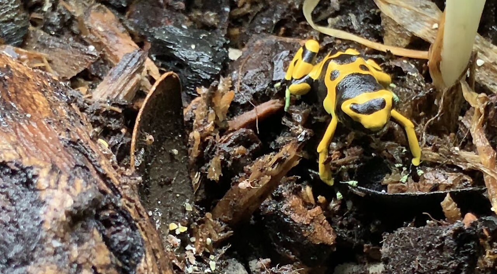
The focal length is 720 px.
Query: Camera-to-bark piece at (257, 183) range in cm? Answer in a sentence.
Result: The camera sees the bark piece at (257, 183) at a depth of 14.6 cm.
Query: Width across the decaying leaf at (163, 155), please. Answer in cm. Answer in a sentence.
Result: Side to side, the width of the decaying leaf at (163, 155) is about 1.1 cm.
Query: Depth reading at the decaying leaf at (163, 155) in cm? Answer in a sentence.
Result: The photo places the decaying leaf at (163, 155) at a depth of 14.6 cm.
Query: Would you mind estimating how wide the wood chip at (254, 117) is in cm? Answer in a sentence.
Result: The wood chip at (254, 117) measures 0.3 cm across.
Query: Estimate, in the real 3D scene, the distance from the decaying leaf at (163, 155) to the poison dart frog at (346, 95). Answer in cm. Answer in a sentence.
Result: A straight line from the decaying leaf at (163, 155) to the poison dart frog at (346, 95) would be 4.2 cm long.
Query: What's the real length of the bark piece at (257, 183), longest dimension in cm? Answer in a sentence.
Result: Lengthwise, the bark piece at (257, 183) comes in at around 2.5 cm.
